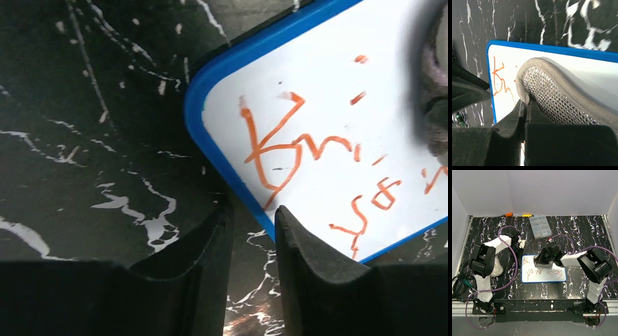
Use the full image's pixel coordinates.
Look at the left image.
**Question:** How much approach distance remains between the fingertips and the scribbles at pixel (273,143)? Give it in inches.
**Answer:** 0.3

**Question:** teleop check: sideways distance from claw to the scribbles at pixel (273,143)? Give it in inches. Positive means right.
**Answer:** 0.4

